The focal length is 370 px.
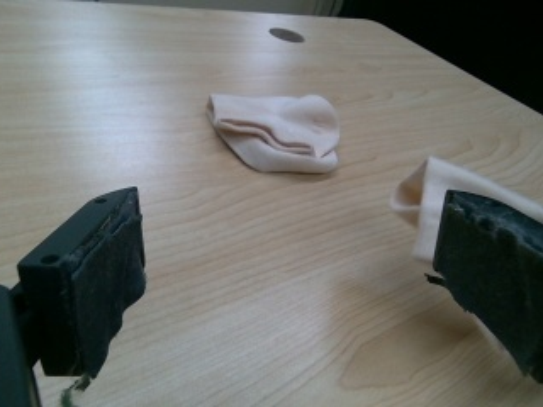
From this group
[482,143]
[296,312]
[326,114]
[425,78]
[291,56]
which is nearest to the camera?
[296,312]

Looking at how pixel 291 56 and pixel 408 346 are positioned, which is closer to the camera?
pixel 408 346

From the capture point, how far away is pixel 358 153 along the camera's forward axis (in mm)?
305

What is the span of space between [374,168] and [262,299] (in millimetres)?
161

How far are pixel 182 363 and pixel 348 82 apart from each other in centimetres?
35.8

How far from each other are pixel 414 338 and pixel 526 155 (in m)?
0.301

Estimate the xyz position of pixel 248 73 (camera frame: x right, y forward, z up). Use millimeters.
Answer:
(-23, 367, 130)

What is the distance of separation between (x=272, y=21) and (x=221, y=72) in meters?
0.218

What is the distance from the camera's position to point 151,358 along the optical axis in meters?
0.144

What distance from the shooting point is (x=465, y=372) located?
0.583 ft

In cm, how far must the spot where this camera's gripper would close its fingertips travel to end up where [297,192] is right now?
13.4

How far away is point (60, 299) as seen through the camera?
0.063m

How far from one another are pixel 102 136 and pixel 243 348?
0.550 feet

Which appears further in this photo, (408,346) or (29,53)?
(29,53)

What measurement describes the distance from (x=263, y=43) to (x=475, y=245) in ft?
1.366

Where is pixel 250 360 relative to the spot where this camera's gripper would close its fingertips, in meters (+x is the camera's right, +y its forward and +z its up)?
(-0.013, 0.041, -0.059)

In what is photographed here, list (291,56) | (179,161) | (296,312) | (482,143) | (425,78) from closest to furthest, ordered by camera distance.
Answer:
(296,312) → (179,161) → (482,143) → (291,56) → (425,78)

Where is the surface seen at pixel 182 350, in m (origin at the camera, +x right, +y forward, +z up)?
(-0.037, 0.150, -0.061)

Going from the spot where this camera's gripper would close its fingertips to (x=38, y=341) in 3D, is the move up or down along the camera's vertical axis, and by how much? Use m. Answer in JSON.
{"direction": "down", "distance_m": 0.018}

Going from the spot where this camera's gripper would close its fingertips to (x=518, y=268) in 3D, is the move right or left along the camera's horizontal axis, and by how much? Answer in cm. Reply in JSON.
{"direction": "right", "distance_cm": 4.4}

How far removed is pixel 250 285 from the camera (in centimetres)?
18.2

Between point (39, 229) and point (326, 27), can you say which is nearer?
point (39, 229)

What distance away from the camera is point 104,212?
0.264 feet

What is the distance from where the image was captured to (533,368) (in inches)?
2.86

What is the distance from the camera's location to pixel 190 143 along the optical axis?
0.843ft

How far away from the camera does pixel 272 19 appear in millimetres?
528

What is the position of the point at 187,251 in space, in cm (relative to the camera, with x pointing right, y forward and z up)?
(-4.3, 18.7, -2.5)
